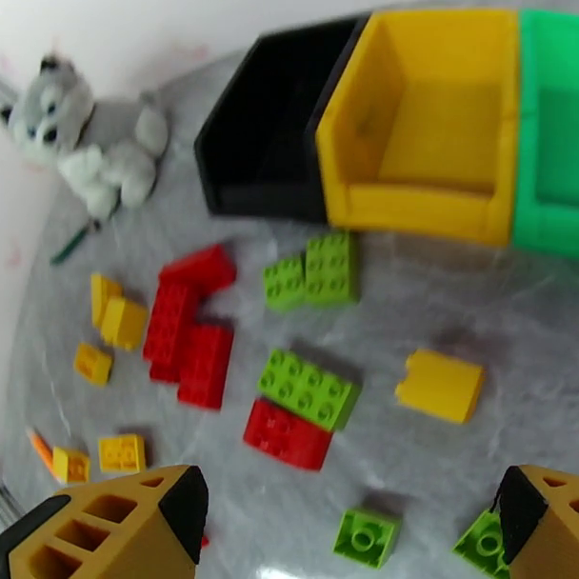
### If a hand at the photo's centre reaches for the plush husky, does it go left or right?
left

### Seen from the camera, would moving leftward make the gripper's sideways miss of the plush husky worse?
no

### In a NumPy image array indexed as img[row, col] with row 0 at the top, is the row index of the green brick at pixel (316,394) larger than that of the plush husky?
yes

